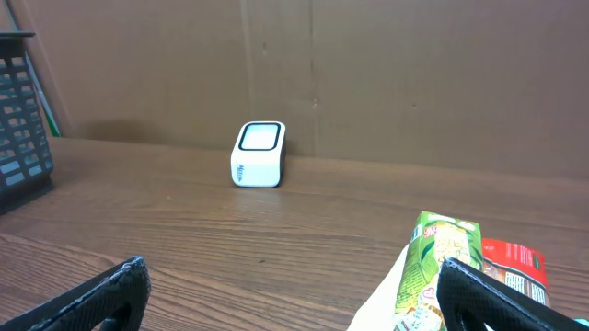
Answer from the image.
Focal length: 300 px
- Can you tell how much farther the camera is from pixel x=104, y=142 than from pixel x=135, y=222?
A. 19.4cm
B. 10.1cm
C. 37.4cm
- C
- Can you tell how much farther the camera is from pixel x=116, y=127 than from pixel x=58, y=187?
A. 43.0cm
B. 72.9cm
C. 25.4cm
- C
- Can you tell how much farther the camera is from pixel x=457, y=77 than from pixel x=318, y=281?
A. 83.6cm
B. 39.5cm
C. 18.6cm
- C
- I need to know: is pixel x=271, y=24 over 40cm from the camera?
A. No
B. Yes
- B
